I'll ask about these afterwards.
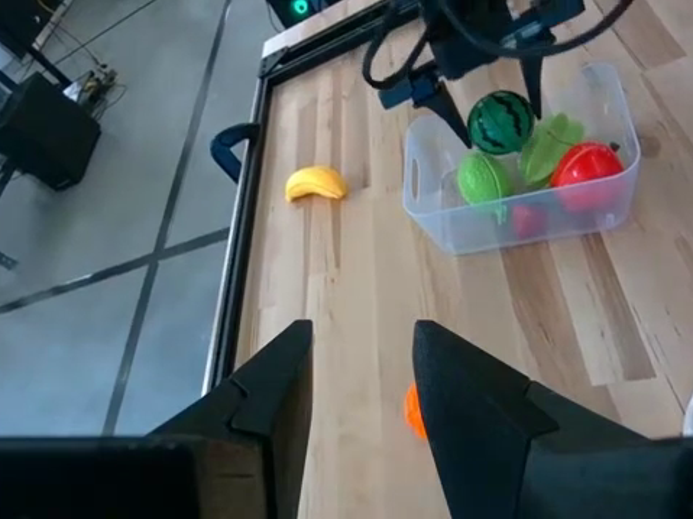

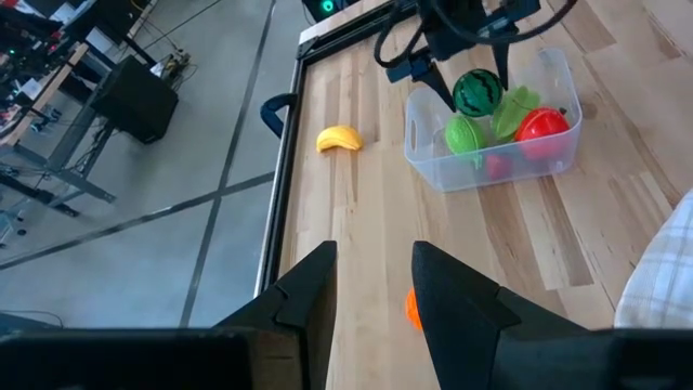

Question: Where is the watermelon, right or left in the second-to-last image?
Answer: right

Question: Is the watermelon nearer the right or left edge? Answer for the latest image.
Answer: right

